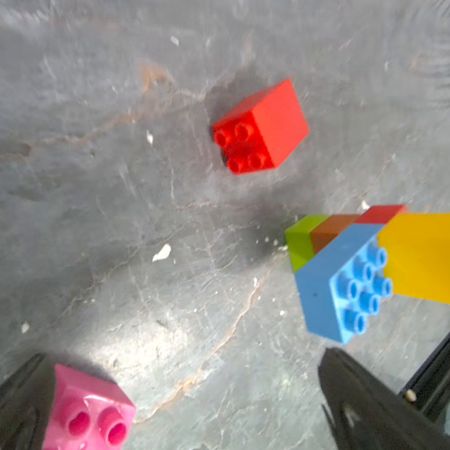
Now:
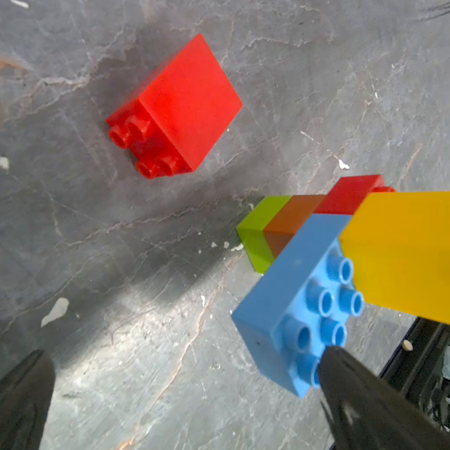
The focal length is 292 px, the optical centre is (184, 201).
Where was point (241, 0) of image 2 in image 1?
[302, 64]
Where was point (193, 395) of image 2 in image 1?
[240, 361]
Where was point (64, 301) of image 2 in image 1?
[168, 248]
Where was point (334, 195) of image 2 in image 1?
[369, 213]
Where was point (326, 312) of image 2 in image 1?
[366, 283]
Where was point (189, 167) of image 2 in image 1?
[273, 165]
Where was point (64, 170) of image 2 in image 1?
[181, 153]
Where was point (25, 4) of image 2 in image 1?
[177, 42]
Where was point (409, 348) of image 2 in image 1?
[413, 399]
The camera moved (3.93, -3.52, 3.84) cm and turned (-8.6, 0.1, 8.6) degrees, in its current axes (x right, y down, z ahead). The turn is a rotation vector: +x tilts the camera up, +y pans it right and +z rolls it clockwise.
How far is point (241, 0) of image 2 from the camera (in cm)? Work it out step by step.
Match in image 1: (302, 64)
Lens distortion: small, but non-square pixels can throw off triangulation
Depth ≈ 16.5 cm
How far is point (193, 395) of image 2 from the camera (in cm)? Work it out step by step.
Match in image 1: (240, 361)
Lens distortion: small, but non-square pixels can throw off triangulation
Depth ≈ 14.7 cm
